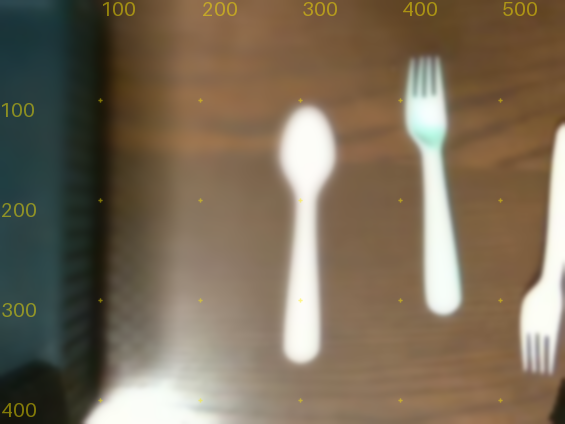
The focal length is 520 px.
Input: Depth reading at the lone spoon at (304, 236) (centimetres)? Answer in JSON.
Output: {"answer_cm": 33}
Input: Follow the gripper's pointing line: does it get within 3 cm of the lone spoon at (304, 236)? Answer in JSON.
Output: {"answer": false}
